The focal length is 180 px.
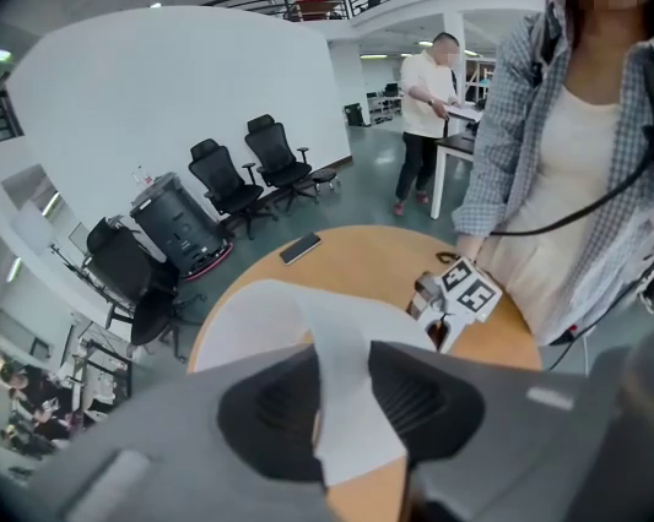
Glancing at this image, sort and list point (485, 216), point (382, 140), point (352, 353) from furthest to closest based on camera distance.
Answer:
point (382, 140) > point (485, 216) > point (352, 353)

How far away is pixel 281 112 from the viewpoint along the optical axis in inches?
73.13

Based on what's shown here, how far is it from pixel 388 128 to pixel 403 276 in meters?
4.617

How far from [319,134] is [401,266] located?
249.1cm

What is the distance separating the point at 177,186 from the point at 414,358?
2151 millimetres

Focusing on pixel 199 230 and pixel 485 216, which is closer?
pixel 485 216

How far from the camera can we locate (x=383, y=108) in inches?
176.52

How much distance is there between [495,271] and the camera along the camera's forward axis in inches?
14.78

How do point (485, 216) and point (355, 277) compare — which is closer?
point (485, 216)

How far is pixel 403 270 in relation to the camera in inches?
20.98

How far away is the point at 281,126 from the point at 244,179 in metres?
0.781

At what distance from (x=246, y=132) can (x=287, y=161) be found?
0.608m

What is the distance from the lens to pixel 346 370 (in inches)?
4.06

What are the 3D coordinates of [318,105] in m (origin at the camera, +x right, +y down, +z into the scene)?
(-0.147, -2.079, 2.013)

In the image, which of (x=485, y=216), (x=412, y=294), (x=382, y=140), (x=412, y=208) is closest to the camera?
(x=485, y=216)

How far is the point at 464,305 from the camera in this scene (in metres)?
0.245

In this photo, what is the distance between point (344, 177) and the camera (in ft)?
7.916

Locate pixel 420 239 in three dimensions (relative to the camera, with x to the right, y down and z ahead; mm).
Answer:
(319, -72, 583)

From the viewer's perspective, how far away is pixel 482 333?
1.148ft

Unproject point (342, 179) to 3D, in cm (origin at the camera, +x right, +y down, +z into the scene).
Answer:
(21.0, -111.7, 237.0)

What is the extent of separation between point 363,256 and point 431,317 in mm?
340

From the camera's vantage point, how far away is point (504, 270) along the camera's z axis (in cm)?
34.6

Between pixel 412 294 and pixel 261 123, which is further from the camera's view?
pixel 261 123
